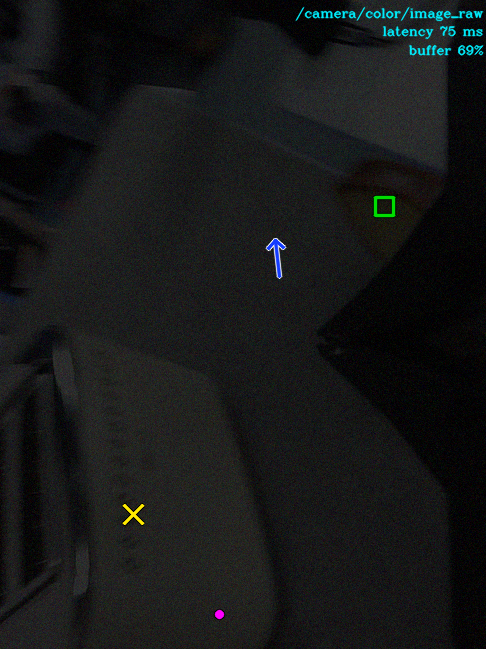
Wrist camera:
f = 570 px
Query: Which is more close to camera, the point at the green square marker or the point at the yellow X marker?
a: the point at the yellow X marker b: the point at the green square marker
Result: b
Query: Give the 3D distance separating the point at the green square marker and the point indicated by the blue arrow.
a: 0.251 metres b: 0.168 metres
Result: a
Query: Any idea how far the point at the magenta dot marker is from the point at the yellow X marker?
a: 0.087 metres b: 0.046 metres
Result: a
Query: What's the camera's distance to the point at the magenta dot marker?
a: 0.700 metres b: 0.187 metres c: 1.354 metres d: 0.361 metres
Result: d
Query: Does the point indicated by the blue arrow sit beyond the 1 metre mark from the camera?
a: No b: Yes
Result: a
